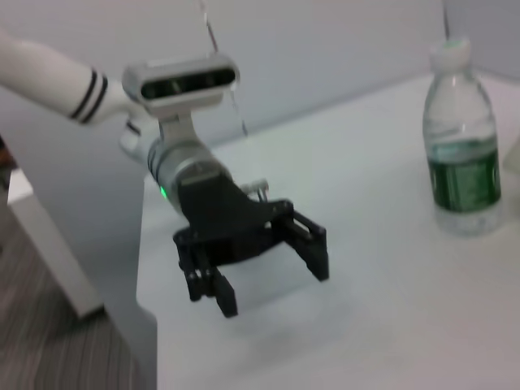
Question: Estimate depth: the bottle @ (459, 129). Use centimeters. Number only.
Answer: 41.3

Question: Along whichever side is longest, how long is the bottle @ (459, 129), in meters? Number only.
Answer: 0.178

